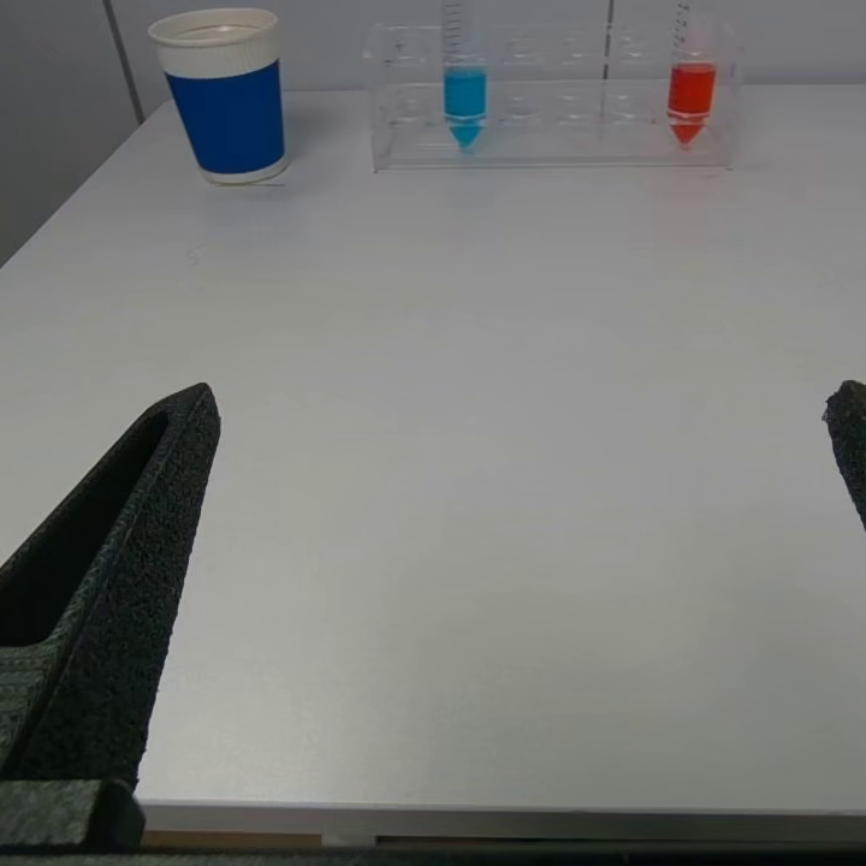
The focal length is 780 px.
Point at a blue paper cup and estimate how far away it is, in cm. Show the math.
Location: (215, 43)
Opposite edges: (175, 100), (280, 92)
Span in the image = √((280 - 175)² + (100 - 92)²) = 105 px
Real span ≈ 6.4 cm
Depth = focal length · real span / span in the image = 780 · 6.4 / 105 = 47.5 cm
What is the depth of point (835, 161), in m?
0.521
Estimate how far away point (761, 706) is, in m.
0.225
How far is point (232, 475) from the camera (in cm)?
30.6
